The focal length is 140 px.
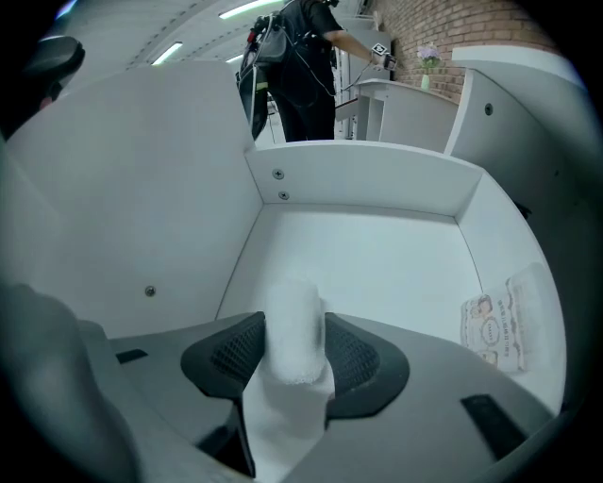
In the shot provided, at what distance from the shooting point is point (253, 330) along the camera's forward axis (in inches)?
3.42

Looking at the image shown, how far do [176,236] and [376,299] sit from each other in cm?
17.2

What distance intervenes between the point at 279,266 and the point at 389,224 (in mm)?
134

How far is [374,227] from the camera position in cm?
15.3

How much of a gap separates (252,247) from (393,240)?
16.0cm

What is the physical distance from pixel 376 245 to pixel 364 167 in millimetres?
84

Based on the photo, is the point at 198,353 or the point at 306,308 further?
the point at 306,308

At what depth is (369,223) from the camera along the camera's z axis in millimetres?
157

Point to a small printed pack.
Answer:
(499,321)

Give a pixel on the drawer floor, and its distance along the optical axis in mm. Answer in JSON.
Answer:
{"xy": [368, 260], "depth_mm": 136}

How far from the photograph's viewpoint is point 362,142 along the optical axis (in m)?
0.12

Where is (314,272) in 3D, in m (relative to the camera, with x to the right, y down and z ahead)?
(0.013, 0.030, 0.138)

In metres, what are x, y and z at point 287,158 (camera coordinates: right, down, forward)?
(-0.015, -0.091, 0.144)

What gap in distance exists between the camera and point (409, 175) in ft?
0.42

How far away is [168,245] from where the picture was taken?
0.262ft

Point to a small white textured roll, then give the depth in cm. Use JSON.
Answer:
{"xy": [295, 317], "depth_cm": 9.7}

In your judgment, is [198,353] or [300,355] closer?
[198,353]

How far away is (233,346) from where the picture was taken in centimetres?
6.5

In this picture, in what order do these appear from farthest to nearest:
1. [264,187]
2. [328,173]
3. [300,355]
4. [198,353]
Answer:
[264,187], [328,173], [300,355], [198,353]

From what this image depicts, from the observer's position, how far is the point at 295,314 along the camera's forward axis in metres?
0.10
